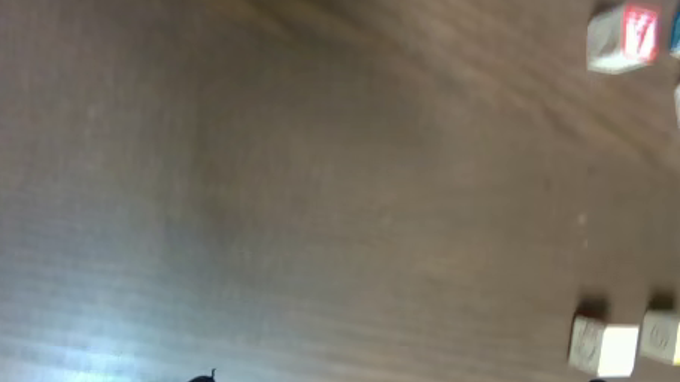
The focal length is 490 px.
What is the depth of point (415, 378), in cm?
28.9
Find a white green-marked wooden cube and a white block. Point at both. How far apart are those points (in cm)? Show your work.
White green-marked wooden cube: pixel (603, 345), depth ≈ 30.8 cm
White block: pixel (673, 332), depth ≈ 33.9 cm
Offset across the image ≈ 6.3 cm
Depth offset = 33.9 - 30.8 = 3.1 cm
Straight-line distance = √(offset across the image² + depth offset²) = √(6.3² + 3.1²) = 7.0 cm
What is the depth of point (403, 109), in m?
0.275
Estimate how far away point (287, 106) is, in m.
0.249
